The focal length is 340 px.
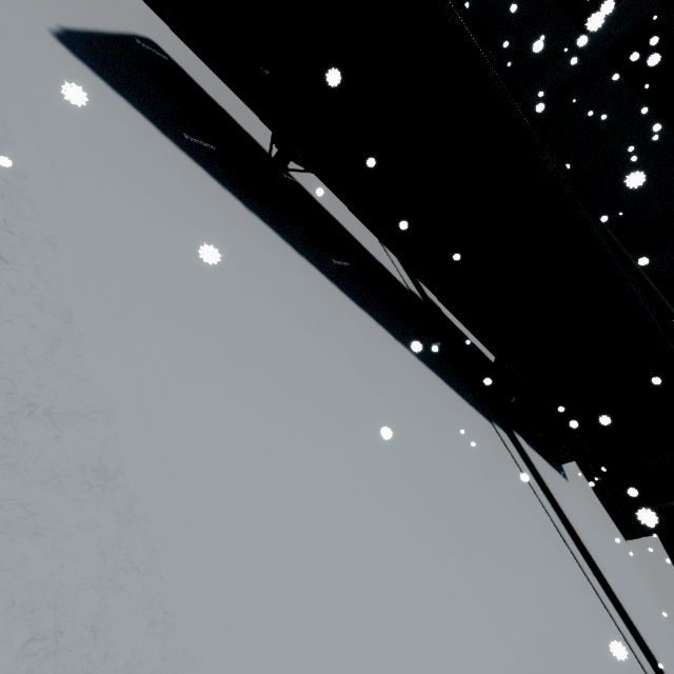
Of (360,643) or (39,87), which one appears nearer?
(360,643)

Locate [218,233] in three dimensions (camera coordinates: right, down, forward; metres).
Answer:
(-1.86, -1.63, 5.30)

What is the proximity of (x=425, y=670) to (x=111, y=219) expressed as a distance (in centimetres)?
642

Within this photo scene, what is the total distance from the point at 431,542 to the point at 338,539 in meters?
1.88

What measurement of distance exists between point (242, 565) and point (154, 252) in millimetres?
3654

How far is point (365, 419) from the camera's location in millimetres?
5434

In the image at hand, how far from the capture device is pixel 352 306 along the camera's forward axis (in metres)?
7.09

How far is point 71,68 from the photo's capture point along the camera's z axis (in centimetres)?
493

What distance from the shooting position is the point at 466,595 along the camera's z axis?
16.3 ft

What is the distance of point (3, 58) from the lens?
4188 millimetres

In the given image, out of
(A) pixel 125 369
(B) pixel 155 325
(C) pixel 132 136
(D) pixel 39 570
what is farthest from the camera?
(C) pixel 132 136

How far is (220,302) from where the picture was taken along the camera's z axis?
4.57 meters

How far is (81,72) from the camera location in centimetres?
505

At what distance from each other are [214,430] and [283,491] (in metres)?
1.04

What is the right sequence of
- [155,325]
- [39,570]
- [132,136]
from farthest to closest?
[132,136] → [155,325] → [39,570]

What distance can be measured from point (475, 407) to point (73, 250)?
29.1 feet

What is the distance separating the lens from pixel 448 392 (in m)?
8.22

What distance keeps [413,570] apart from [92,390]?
439cm

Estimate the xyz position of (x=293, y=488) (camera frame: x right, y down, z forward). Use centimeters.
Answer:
(-50, 174, 389)

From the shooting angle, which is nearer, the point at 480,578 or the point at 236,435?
the point at 236,435

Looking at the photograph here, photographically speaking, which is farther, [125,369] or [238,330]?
[238,330]

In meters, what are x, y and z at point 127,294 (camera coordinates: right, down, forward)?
(-2.29, -0.47, 3.69)

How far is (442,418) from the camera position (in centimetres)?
730
